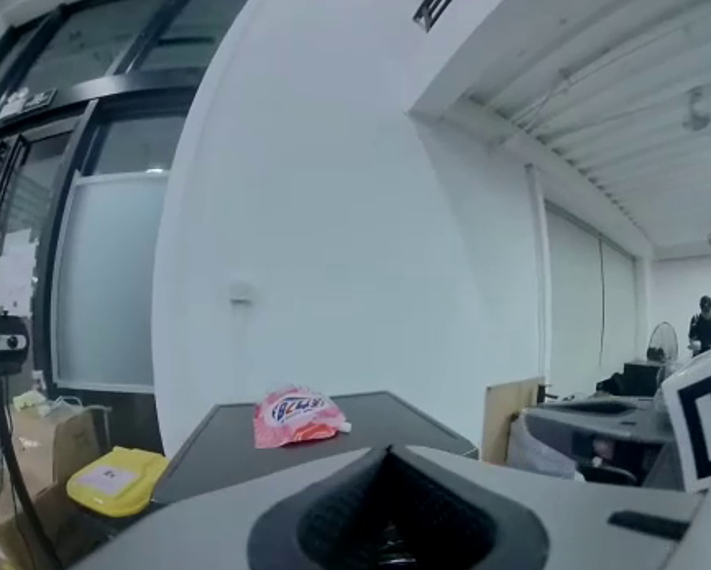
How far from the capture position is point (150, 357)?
1.034 metres

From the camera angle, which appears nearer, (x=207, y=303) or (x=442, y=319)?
(x=207, y=303)

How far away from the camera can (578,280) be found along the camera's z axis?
1.972m

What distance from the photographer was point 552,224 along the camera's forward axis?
191.8cm

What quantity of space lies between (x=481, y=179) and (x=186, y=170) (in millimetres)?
1641

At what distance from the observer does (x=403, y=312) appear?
1175 mm

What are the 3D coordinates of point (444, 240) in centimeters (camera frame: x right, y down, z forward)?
(47.8, -24.9, 129.7)

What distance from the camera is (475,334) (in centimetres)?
128.9

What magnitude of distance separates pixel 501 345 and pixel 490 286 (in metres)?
0.380

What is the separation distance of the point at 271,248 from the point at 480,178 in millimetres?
1341

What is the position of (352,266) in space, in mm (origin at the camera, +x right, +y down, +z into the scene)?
(-15, -83, 1132)

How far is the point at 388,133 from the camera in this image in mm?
1284

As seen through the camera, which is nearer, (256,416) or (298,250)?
(256,416)

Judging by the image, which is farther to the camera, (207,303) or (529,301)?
(529,301)

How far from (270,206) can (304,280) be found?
14.26 inches

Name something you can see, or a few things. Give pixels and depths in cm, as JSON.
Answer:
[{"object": "pouch", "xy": [298, 413], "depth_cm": 53.4}]

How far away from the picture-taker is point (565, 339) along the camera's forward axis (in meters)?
1.807

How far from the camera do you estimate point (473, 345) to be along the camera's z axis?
50.23 inches
